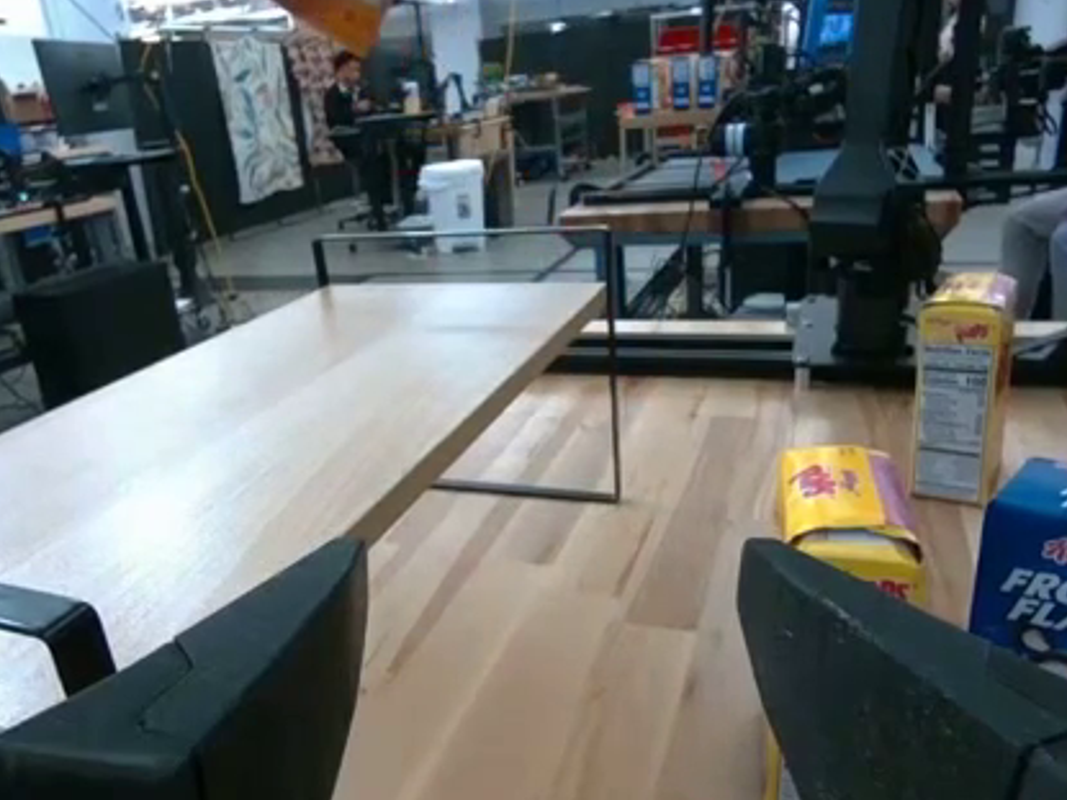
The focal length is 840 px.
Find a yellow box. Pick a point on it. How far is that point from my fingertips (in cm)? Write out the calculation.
Where the fingertips would meet: at (566, 579), depth ≈ 11.0 cm
Yellow box: at (965, 320), depth ≈ 46.6 cm
Ahead = object depth - fingertip depth = 46.6 - 11.0 = 35.6 cm
Right of the fingertips ≈ 25.9 cm
Down from the fingertips ≈ -8.3 cm
Distance = √(ahead² + right² + down²) = √(35.6² + 25.9² + (-8.3)²) = 44.8 cm
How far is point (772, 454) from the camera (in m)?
0.597
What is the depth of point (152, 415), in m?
0.355
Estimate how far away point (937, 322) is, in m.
0.476
